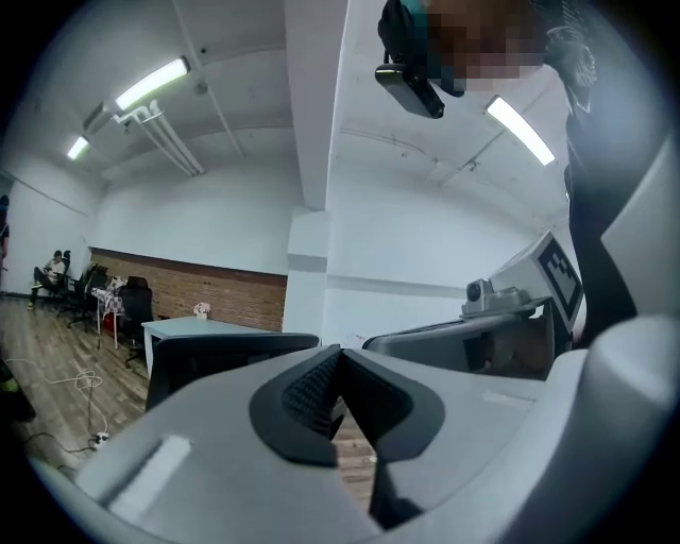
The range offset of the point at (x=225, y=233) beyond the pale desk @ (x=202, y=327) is 1.4 feet.
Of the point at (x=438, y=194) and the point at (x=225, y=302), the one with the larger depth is the point at (x=438, y=194).
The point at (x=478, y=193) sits 7.1 feet from the camera.
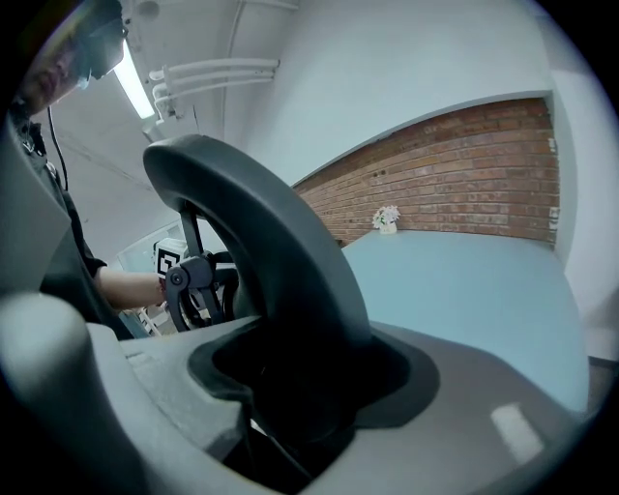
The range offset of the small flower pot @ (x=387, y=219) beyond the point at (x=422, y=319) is 2.0 feet.
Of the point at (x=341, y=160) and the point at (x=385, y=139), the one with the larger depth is the point at (x=341, y=160).
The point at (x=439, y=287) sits 1.4 feet from the camera.
